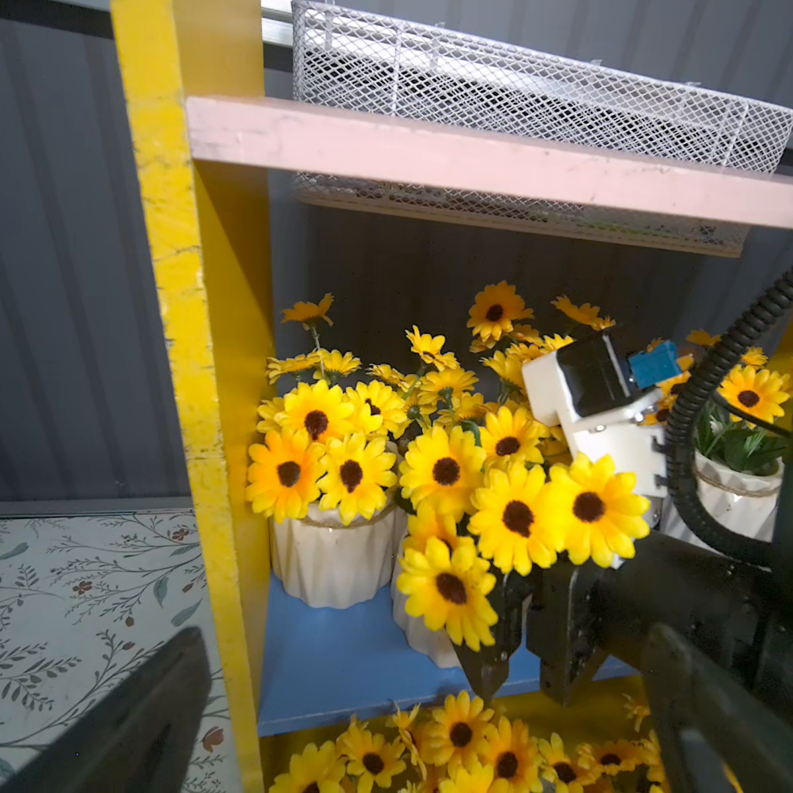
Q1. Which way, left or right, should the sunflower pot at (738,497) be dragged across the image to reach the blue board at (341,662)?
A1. left

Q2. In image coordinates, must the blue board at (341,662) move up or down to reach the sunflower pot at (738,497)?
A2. up

